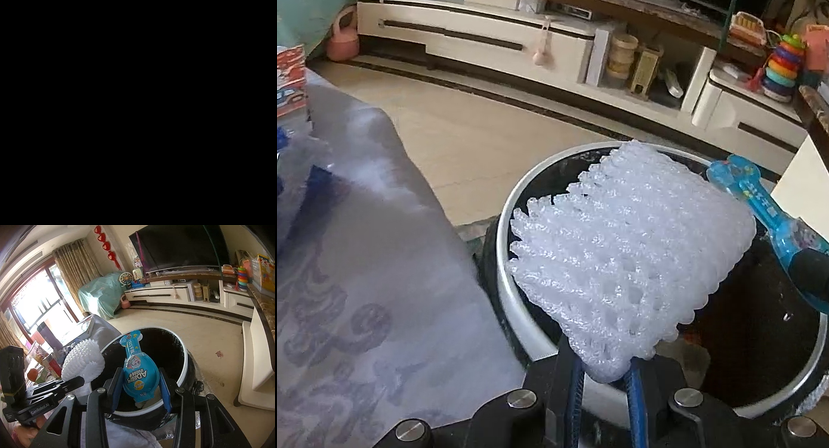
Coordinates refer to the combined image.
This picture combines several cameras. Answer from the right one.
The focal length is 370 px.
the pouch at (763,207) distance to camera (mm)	160
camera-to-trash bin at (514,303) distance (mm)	149
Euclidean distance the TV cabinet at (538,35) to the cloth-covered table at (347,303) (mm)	1177
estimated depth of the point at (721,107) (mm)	1053
